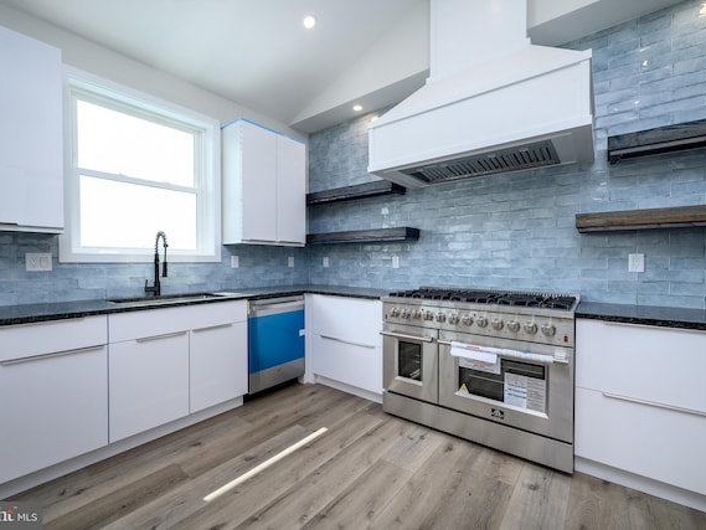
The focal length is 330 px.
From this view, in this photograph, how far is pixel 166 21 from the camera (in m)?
2.40

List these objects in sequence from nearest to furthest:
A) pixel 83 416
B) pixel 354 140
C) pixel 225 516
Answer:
pixel 225 516 → pixel 83 416 → pixel 354 140

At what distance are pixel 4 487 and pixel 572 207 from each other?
368 centimetres

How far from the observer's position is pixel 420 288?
9.92 ft

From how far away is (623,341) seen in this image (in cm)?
171

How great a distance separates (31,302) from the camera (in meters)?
2.09

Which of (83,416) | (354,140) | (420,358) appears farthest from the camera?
(354,140)

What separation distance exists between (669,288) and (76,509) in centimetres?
342

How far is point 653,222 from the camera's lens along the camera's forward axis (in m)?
1.84

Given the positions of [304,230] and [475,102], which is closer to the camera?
[475,102]

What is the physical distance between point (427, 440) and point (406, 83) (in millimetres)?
2875

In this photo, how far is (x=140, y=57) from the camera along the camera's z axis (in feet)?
8.47

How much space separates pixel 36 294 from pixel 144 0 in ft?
6.76

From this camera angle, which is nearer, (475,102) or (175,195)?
(475,102)

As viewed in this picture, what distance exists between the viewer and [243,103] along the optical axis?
3.34 metres

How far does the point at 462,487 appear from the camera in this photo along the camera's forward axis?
69.1 inches

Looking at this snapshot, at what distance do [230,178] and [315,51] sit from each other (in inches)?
54.6

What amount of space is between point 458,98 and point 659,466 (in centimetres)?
225

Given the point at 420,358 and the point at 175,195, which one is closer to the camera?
the point at 420,358

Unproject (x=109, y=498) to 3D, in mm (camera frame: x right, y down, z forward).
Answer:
(-1216, 1167, 1661)

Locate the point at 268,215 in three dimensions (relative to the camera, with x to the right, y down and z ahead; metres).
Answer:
(-0.83, -0.49, 3.26)

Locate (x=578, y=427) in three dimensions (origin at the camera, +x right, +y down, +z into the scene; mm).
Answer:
(1254, 902, 1836)

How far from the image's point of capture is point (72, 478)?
1.81m
